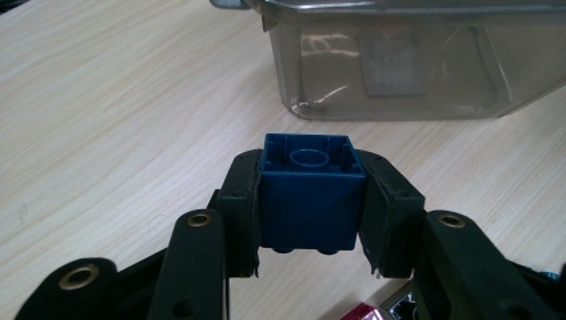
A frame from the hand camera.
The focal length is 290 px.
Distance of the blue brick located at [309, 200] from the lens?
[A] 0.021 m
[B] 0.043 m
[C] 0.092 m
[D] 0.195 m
[C]
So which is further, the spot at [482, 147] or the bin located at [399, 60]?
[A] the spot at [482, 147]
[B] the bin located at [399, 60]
[A]
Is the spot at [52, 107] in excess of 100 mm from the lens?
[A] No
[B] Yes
[B]
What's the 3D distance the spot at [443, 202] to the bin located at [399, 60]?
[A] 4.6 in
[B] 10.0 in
[A]
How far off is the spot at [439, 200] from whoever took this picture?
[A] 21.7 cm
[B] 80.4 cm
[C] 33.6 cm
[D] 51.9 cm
[A]
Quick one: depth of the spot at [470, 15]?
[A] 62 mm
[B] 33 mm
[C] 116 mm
[C]
